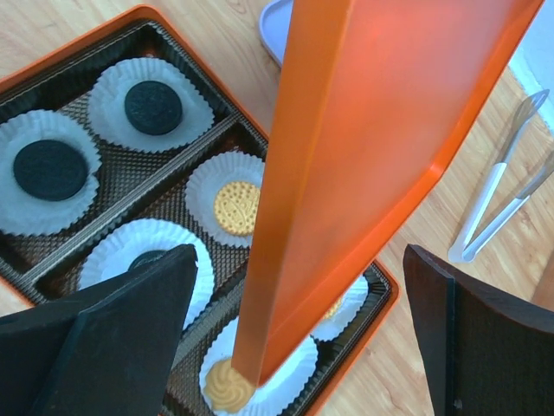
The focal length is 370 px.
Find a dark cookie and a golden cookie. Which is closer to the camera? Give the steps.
Dark cookie: at (50, 165), depth ≈ 27.3 cm
Golden cookie: at (236, 198), depth ≈ 32.8 cm
Depths: 27.3 < 32.8
Closer to the camera: dark cookie
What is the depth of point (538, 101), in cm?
53.1
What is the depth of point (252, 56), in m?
0.376
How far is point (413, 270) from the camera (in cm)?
13.7
